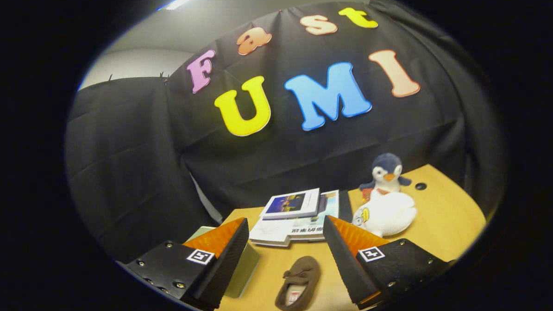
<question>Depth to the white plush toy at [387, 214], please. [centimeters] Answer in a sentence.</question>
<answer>Looking through the camera, the white plush toy at [387, 214] is about 29.4 cm away.</answer>
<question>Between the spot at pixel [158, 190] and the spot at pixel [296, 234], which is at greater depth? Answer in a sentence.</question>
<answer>For the spot at pixel [158, 190] versus the spot at pixel [296, 234], the deeper object is the spot at pixel [158, 190].</answer>
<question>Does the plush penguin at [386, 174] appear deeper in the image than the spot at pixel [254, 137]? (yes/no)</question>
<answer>No</answer>
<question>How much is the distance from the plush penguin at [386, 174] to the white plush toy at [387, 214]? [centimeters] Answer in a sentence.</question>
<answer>The Euclidean distance from the plush penguin at [386, 174] to the white plush toy at [387, 214] measures 14.1 cm.</answer>
